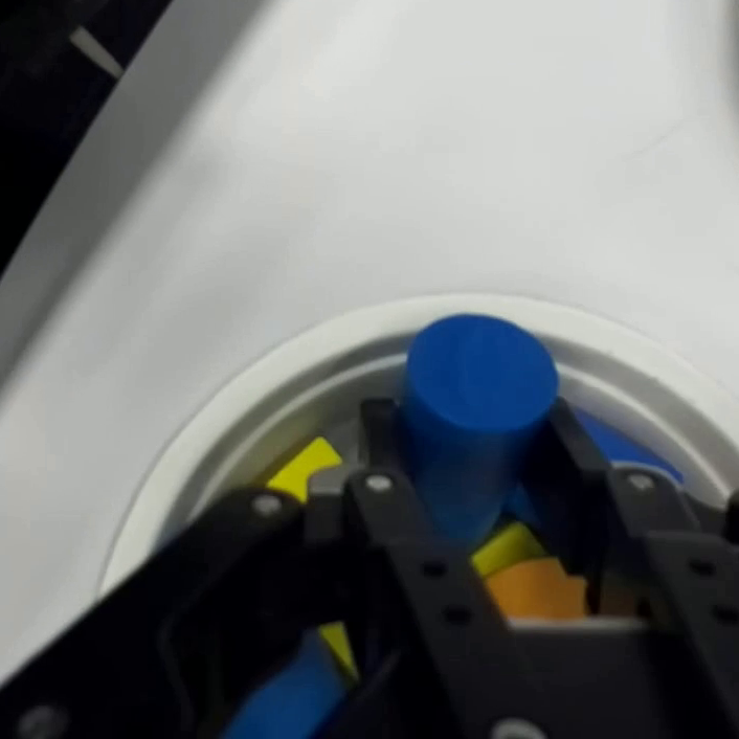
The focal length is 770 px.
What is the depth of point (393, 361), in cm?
19.9
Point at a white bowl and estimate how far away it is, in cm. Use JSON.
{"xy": [272, 378], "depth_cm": 19.3}
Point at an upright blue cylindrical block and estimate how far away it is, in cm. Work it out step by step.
Position in the image: (479, 378)
Edges: (402, 402), (524, 450)
Size in pixels = sqrt((524 - 402)^2 + (450 - 402)^2) = 131 px
Physical size ≈ 2.6 cm
Depth = focal length * physical size / size in pixels = 770 * 2.6 / 131 = 15.3 cm
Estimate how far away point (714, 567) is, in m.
0.098
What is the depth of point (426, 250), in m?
0.211
